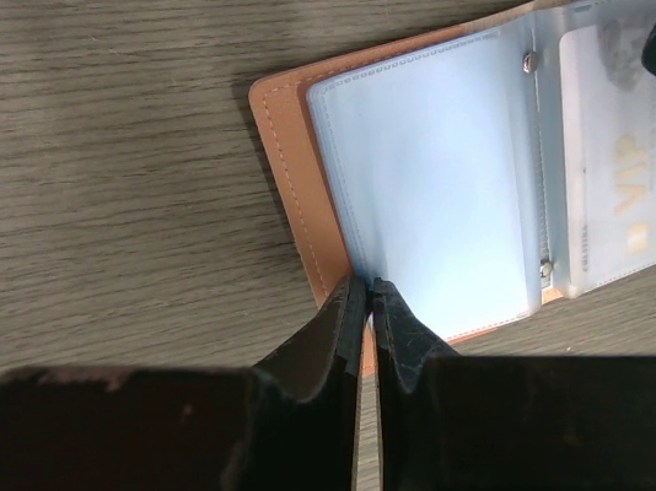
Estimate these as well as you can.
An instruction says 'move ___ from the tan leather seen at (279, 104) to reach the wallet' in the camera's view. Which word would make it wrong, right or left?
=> Left
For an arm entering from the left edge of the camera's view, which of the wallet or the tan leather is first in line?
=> The tan leather
